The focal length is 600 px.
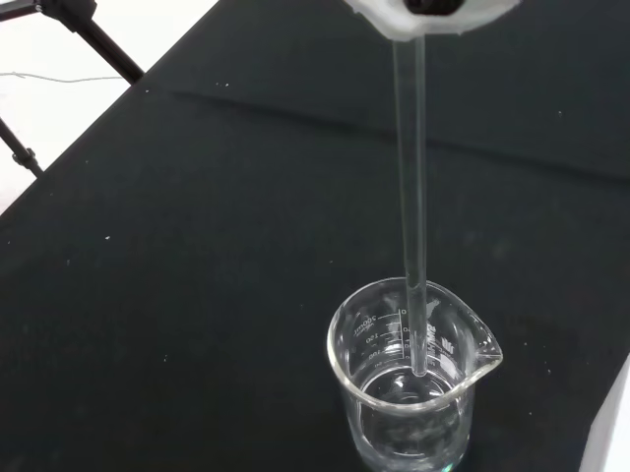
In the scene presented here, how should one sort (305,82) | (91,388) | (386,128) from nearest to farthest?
1. (91,388)
2. (386,128)
3. (305,82)

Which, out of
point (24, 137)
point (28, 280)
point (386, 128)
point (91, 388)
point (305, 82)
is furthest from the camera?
point (24, 137)

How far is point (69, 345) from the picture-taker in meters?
0.411

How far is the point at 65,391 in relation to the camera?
0.388m

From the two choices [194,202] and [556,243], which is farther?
[194,202]

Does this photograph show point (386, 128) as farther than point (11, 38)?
No

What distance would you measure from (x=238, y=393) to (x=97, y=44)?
411mm

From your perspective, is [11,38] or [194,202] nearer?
[194,202]

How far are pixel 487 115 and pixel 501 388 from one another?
0.248 meters

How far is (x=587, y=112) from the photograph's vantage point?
1.612 ft

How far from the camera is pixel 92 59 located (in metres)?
2.005

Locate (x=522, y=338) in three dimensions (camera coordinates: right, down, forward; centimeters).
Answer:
(12.5, 6.2, 37.0)

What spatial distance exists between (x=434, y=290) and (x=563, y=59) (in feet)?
1.163

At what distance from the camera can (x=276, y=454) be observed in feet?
1.127

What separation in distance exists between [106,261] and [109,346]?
0.077 m

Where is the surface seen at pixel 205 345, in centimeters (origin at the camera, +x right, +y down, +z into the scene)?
(-7.4, 7.2, 39.6)

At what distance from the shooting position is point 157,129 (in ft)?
1.811

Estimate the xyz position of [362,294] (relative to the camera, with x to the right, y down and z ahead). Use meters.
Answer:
(0.022, 0.028, 0.290)

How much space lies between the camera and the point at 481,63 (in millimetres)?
552

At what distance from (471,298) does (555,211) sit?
97mm

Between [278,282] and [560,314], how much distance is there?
0.607 ft

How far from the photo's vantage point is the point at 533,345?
0.366 meters

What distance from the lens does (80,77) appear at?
1.948 meters
